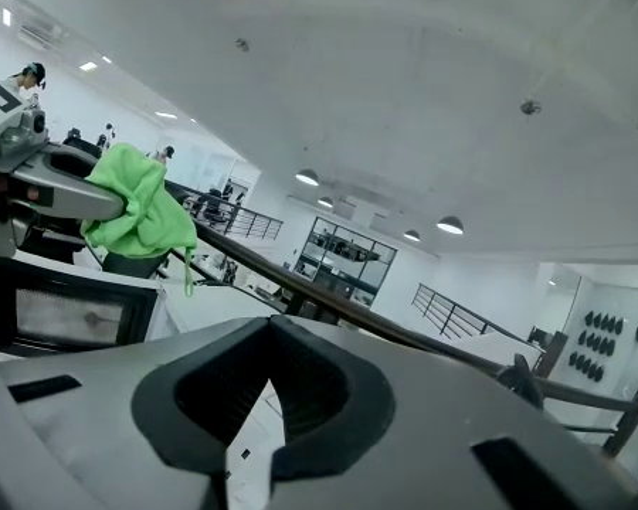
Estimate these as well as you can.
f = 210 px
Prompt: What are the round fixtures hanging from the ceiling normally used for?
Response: Lighting the room

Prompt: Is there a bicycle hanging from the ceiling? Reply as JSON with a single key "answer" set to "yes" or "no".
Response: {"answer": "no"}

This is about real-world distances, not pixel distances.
Prompt: I'm wondering how far the point at x=304, y=24 is from the point at x=420, y=108. Reply in plain English.
Response: 221 cm or so.

Prompt: between the point at x=399, y=80 and the point at x=159, y=230 which is further from camera
Reply in plain English.
Response: The point at x=399, y=80 is further.

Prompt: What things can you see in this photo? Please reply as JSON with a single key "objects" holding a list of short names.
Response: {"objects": ["green cloth", "robot gripper", "railings", "ceiling lights", "people", "window", "white walls"]}

Prompt: is the cloth at pixel x=142, y=214 behind the point at x=304, y=24 depth-wise
Reply YES or NO.
Response: NO.

